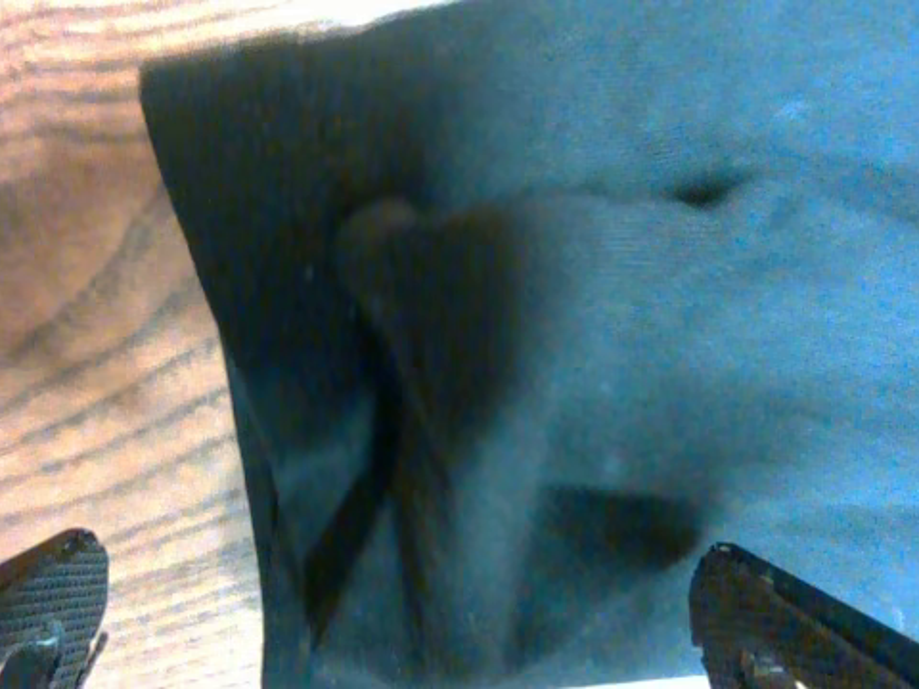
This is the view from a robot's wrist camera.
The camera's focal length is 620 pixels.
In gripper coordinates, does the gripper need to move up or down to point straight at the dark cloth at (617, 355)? It's up in the gripper's frame.
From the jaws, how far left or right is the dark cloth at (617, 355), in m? Should be 0.04 m right.
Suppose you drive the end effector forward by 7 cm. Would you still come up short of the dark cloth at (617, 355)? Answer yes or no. No
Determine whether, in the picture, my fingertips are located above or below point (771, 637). In the picture, the fingertips are above point (771, 637).
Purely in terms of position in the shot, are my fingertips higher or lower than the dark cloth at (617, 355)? The fingertips are lower in the shot.
